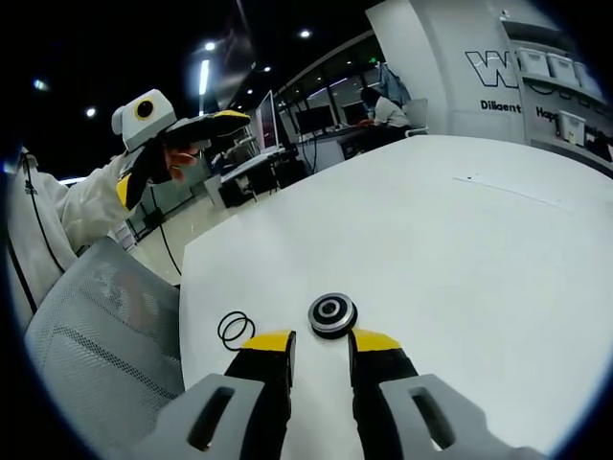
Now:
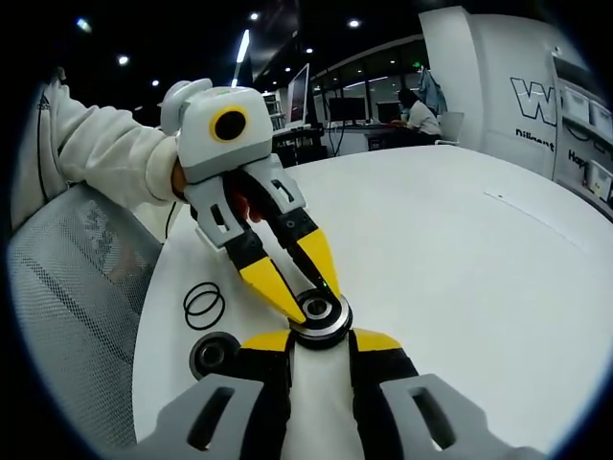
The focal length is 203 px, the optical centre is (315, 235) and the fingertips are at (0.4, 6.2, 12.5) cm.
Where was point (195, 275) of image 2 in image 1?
[222, 306]
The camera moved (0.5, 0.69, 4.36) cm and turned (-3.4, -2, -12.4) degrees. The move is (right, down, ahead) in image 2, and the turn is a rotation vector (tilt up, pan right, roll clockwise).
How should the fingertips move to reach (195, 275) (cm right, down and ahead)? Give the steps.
Match in image 1: (222, 306)
Lens distortion: too large to triangulate
Depth by eye ≈ 20.0 cm
Right of the camera ≈ -13.6 cm
Down from the camera ≈ 4.6 cm
Offset = (right, down, depth) − fingertips = (-13.6, 4.6, 20.0) − (0.4, 6.2, 12.5) = (-14.0, -1.6, 7.5) cm
Between the fingers? no
